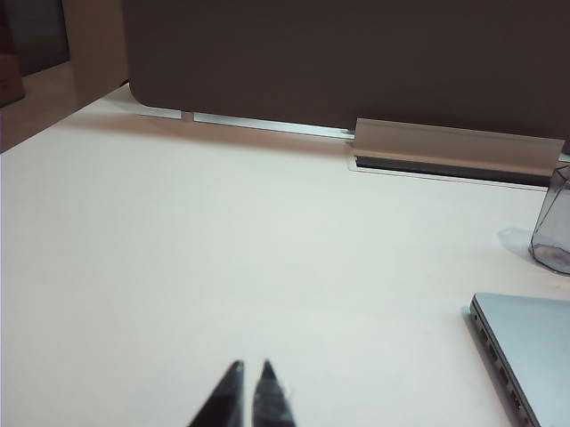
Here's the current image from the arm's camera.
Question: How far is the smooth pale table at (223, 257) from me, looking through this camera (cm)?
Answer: It's about 42 centimeters away.

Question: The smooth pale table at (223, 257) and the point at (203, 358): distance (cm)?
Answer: roughly 13 centimeters

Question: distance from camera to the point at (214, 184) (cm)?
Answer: I'd say 56 centimeters.

